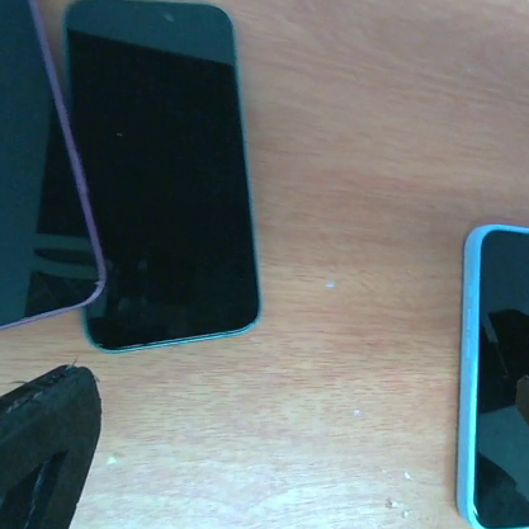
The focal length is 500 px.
Which way should I jog the tool to line it up with the dark phone at pixel 13,256, left or right?

My answer: left.

In 3D, how far are the fingertips from the light blue phone case at pixel 470,362?

It's 17.3 centimeters.

How far ahead of your fingertips is the dark phone at pixel 13,256, counting only the way the gripper faces?

8.4 centimeters from the fingertips.

